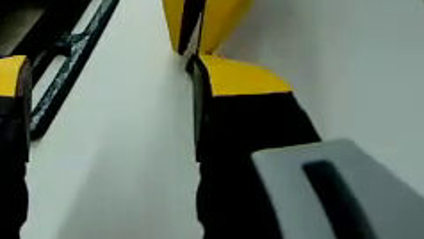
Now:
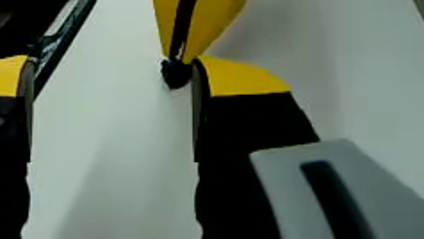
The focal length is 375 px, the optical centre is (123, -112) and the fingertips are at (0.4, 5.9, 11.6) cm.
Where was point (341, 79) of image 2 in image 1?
[348, 74]
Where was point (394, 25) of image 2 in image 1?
[401, 20]
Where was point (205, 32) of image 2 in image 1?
[216, 28]
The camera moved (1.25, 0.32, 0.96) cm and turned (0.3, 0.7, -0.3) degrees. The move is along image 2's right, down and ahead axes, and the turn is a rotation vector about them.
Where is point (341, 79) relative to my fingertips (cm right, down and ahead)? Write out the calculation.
In image 1: (348, 74)
Lens distortion: too large to triangulate
Depth ≈ 19.2 cm
Right of the camera ≈ 14.3 cm
Down from the camera ≈ 12.5 cm
From the fingertips = (right, down, depth) − fingertips = (14.3, 12.5, 19.2) − (0.4, 5.9, 11.6) = (13.9, 6.6, 7.6) cm
Between the fingers? no
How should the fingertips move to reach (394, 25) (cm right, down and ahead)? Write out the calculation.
In image 1: (401, 20)
Lens distortion: too large to triangulate
Depth ≈ 23.6 cm
Right of the camera ≈ 22.6 cm
Down from the camera ≈ 11.4 cm
From the fingertips = (right, down, depth) − fingertips = (22.6, 11.4, 23.6) − (0.4, 5.9, 11.6) = (22.2, 5.5, 12.0) cm
Between the fingers? no
